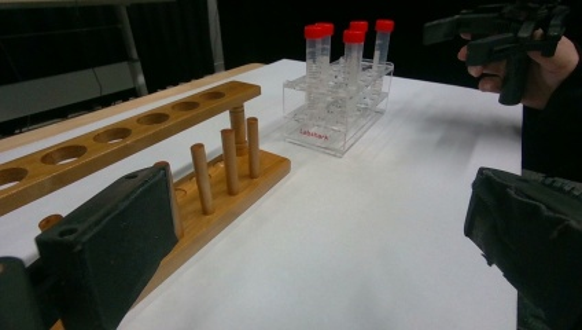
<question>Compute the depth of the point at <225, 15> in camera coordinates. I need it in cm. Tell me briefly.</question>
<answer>The range from the camera to the point at <225, 15> is 146.6 centimeters.</answer>
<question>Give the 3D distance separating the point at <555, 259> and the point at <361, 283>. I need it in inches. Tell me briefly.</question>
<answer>Taking depth into account, the point at <555, 259> and the point at <361, 283> are 5.8 inches apart.</answer>
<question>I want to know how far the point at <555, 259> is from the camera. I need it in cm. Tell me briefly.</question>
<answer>The distance between the lens and the point at <555, 259> is 6.3 centimeters.</answer>
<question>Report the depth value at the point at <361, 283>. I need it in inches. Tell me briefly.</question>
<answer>From the viewpoint of this photo, the point at <361, 283> is 7.7 inches away.</answer>
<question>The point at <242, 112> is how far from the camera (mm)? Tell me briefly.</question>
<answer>Along the camera's viewing axis, the point at <242, 112> is 285 millimeters out.</answer>
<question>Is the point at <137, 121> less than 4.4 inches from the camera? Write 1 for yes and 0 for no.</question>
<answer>0</answer>
